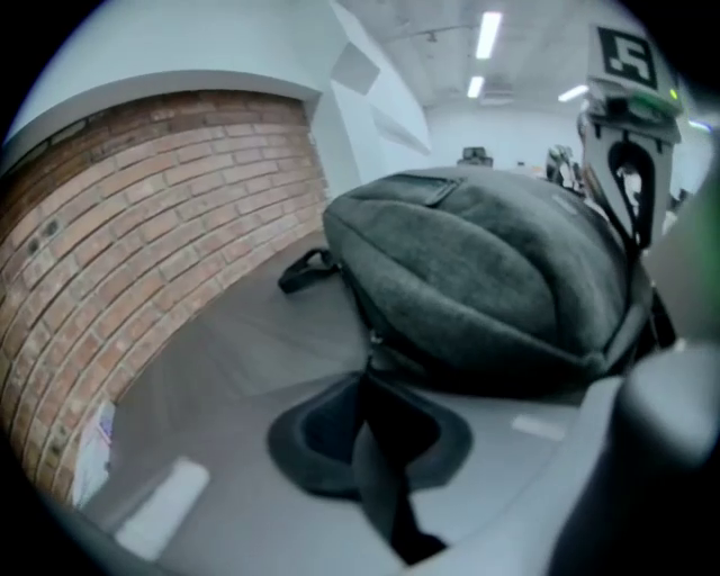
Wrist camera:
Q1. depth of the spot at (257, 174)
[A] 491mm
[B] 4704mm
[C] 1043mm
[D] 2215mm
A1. [A] 491mm

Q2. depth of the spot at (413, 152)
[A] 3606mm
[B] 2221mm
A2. [B] 2221mm

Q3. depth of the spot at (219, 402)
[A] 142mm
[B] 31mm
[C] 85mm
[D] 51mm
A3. [A] 142mm

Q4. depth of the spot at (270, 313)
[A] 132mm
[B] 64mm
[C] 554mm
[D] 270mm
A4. [D] 270mm

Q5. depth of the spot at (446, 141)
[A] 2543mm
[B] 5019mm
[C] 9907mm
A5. [A] 2543mm

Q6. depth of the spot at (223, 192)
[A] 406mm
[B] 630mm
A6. [A] 406mm

